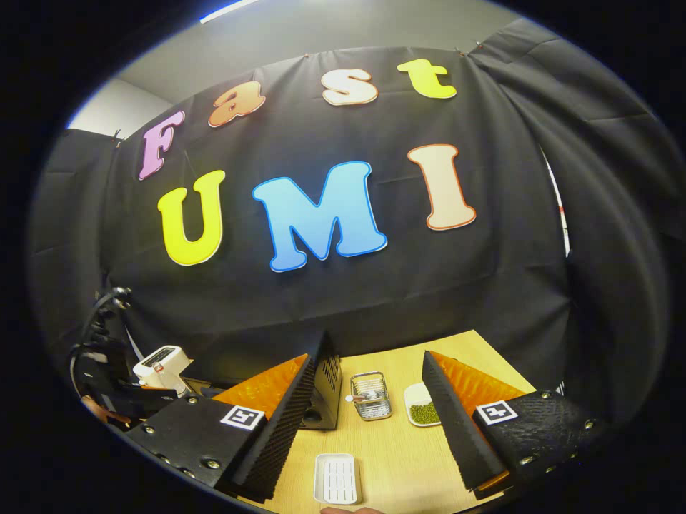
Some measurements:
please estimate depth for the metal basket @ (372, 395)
401 millimetres.

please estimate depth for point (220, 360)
417 millimetres.

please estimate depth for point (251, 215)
620 millimetres.

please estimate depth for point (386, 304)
636 millimetres.

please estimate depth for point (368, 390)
418 millimetres.

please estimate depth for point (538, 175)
529 millimetres.

